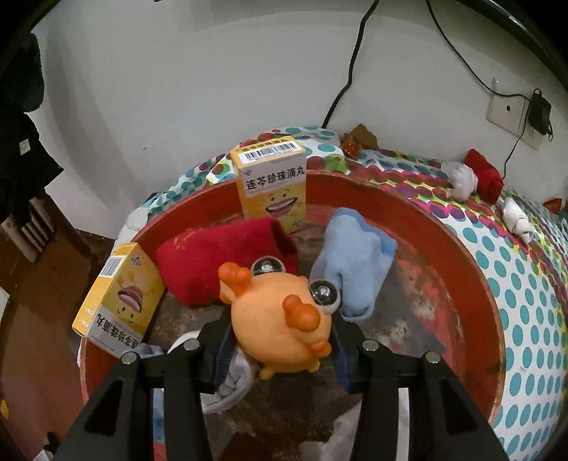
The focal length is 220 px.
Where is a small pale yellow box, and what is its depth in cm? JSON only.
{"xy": [271, 168], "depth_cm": 14.6}
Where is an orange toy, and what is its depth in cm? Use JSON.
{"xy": [280, 314], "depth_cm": 8.3}
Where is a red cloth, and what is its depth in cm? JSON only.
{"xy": [190, 260], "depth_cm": 14.3}
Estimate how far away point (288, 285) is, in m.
0.094
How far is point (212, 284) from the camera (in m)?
0.145
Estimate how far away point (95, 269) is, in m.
0.708
